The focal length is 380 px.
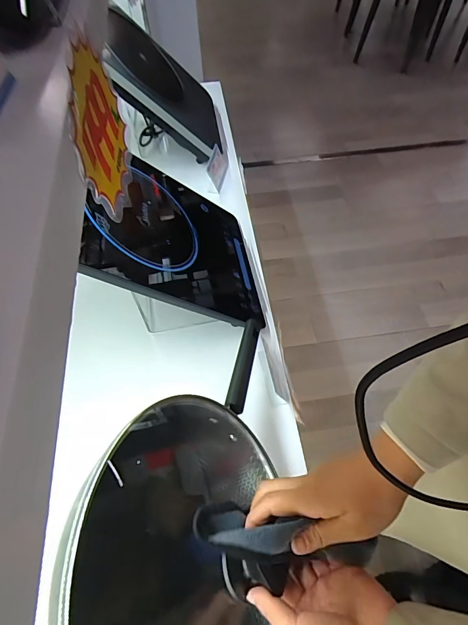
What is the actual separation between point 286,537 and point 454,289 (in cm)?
124.2

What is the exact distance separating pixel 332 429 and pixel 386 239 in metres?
0.79

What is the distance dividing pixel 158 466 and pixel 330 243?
119.1cm

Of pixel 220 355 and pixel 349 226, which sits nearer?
pixel 220 355

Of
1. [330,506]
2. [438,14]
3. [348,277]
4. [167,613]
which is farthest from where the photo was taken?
[438,14]

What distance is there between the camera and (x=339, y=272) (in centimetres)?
140.3

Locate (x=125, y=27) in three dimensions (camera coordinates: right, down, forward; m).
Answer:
(-0.238, -0.625, 0.828)

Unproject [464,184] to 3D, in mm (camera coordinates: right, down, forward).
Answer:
(966, -536, 1579)

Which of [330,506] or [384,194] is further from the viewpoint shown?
[384,194]

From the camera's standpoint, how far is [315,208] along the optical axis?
5.170ft

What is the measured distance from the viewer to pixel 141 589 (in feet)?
1.27

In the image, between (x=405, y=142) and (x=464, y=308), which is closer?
(x=464, y=308)

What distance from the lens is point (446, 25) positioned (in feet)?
6.69

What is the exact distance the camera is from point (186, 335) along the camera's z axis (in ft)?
2.35

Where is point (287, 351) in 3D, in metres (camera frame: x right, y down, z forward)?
(0.174, 0.127, 1.223)

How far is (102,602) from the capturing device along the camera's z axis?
1.221 ft

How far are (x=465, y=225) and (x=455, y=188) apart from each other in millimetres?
216

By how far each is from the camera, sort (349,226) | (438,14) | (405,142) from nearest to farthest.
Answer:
1. (349,226)
2. (405,142)
3. (438,14)

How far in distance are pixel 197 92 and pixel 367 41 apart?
5.528ft

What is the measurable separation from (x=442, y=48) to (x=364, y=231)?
1431 millimetres

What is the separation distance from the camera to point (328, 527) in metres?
0.32

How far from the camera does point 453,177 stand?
1618 millimetres

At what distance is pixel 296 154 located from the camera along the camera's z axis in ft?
5.70
